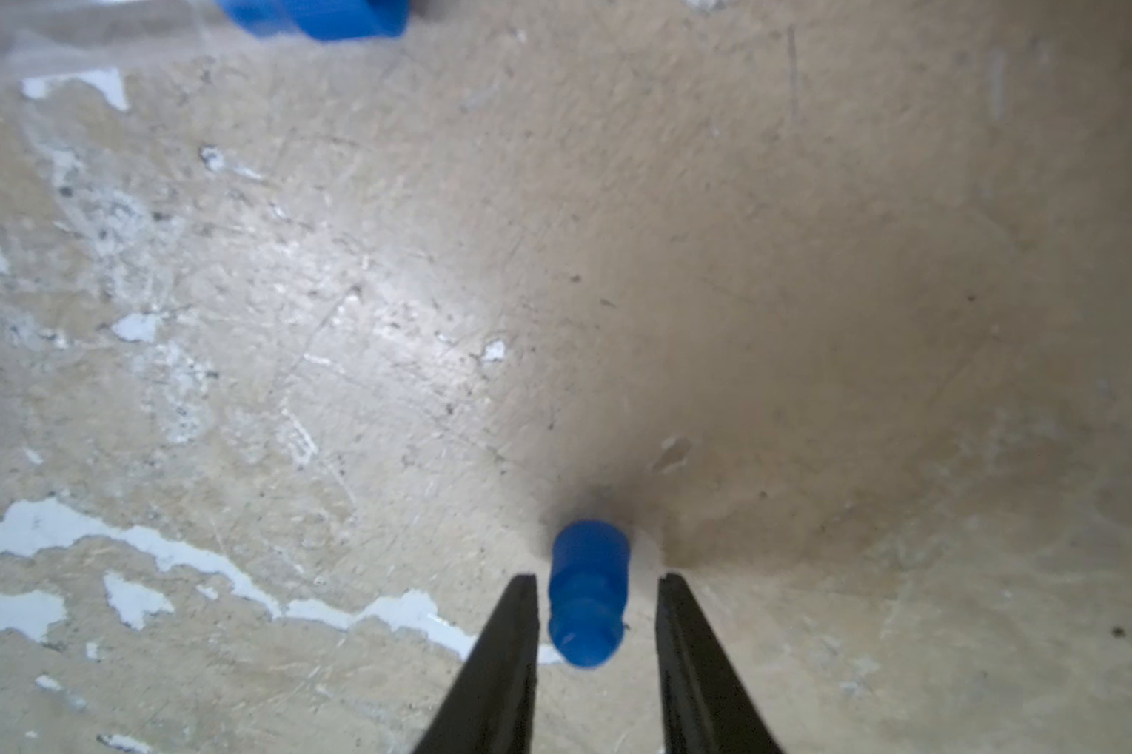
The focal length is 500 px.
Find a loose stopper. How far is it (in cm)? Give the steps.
Location: (588, 595)
Edge pixels: (548, 592), (627, 596)
Size in the image = √((627 - 548)² + (596 - 592)²) = 79 px
True size ≈ 1.5 cm
Depth = focal length · true size / size in the image = 500 · 1.5 / 79 = 9.5 cm
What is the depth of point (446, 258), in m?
0.083
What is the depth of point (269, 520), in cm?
10.5
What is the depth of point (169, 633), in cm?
12.0
